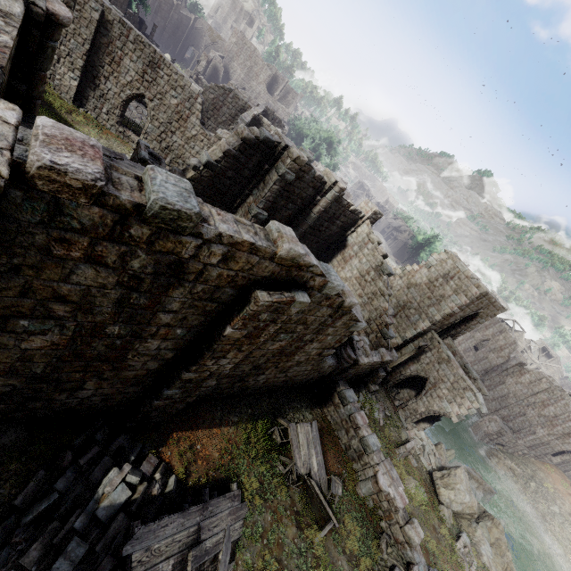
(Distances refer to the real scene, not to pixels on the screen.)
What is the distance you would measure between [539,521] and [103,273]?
4498cm

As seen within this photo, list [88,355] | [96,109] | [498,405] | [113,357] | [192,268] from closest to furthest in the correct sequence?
[192,268] < [88,355] < [113,357] < [96,109] < [498,405]

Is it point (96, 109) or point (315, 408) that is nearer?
point (315, 408)

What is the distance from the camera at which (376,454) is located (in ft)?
42.9

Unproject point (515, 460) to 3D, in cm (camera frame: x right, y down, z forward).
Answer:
(2826, 2157, 3512)

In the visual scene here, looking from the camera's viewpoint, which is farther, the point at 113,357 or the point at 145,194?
the point at 113,357

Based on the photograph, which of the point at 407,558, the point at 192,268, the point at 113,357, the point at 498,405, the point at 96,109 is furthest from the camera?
the point at 498,405

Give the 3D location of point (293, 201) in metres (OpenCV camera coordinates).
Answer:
(0.46, -5.08, 17.20)

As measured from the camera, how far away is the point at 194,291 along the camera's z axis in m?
5.20

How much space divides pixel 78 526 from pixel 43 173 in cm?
733

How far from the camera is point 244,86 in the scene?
69.6 metres

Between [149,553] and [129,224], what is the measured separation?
6822 mm

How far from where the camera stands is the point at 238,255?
4.88m

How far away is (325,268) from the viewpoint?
7.15m

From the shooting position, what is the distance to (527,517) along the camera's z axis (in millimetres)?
28672

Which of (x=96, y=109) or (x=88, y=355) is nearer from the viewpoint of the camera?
(x=88, y=355)

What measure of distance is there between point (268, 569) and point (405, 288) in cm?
1966

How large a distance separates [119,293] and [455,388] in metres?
22.0

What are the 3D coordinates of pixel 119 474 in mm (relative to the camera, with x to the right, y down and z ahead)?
(-4112, 4689, 7094)

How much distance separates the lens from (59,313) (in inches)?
174

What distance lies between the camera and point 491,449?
33.4 meters

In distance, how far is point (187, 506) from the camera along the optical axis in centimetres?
716

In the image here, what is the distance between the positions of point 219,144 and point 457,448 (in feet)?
121
